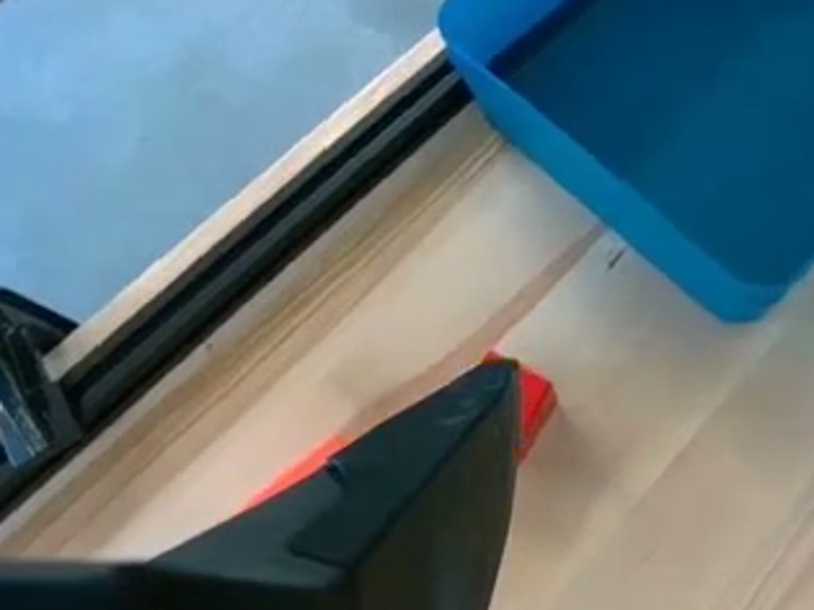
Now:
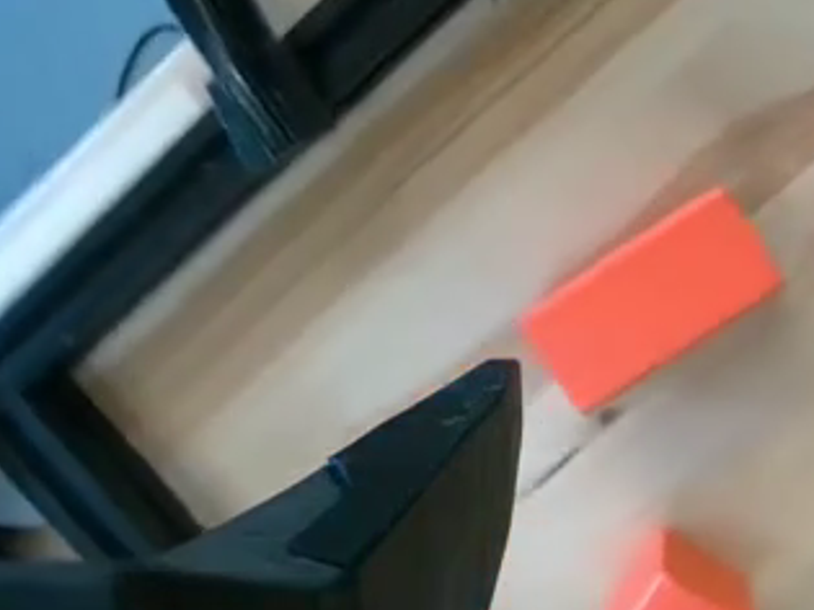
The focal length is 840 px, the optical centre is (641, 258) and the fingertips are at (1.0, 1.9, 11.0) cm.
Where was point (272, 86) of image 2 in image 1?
[43, 410]
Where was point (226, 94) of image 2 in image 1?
[8, 417]
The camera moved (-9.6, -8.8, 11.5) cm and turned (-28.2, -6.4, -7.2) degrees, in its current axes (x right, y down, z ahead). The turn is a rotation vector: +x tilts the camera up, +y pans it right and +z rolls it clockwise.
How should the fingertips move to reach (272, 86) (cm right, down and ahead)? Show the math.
In image 1: (43, 410)
Lens distortion: small
Without the rotation = (43, 410) rotated by (28.2, 6.4, 7.2) degrees = (160, -81)
Disparity in y = -81 - 86 = -167 px
Pixels from centre = -81 - 258 = -339 px
Depth = (focal length * move down - pixels from centre * move ahead) / disparity = (840 * (-8.8) - (-339) * 11.5) / (-167) = (-7392 - (-3898.5)) / (-167) = -3493.5 / (-167) = 20.9 cm
Right of the camera = (x - centre x) * depth / focal length = (272 - 641) * 20.9 / 840 = -9.2 cm
Down from the camera = (y - centre y) * depth / focal length = (86 - 258) * 20.9 / 840 = -4.3 cm
From the fingertips = (right, down, depth) - fingertips = (-9.2, -4.3, 20.9) - (1.0, 1.9, 11.0) = (-10.2, -6.2, 9.9) cm
Would closing now pinch that exact spot? no
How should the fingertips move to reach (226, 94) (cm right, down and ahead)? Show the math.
In image 1: (8, 417)
Lens distortion: small
Without the rotation = (8, 417) rotated by (28.2, 6.4, 7.2) degrees = (129, -77)
Disparity in y = -77 - 94 = -171 px
Pixels from centre = -77 - 258 = -335 px
Depth = (focal length * move down - pixels from centre * move ahead) / disparity = (840 * (-8.8) - (-335) * 11.5) / (-171) = (-7392 - (-3852.5)) / (-171) = -3539.5 / (-171) = 20.7 cm
Right of the camera = (x - centre x) * depth / focal length = (226 - 641) * 20.7 / 840 = -10.2 cm
Down from the camera = (y - centre y) * depth / focal length = (94 - 258) * 20.7 / 840 = -4.0 cm
From the fingertips = (right, down, depth) - fingertips = (-10.2, -4.0, 20.7) - (1.0, 1.9, 11.0) = (-11.2, -5.9, 9.7) cm
Would closing now pinch that exact spot? no
